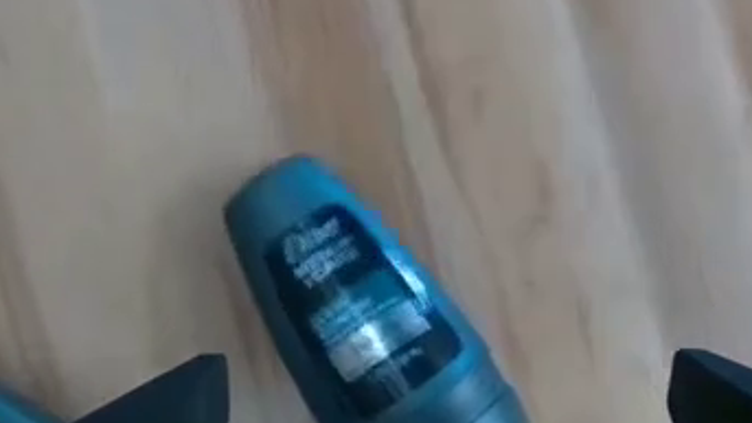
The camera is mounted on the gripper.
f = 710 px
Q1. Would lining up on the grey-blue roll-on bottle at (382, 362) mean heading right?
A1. no

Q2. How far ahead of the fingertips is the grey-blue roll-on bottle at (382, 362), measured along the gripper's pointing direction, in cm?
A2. 4.5 centimetres

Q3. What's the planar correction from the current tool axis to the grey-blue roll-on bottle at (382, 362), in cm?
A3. left: 1.4 centimetres, down: 2.3 centimetres

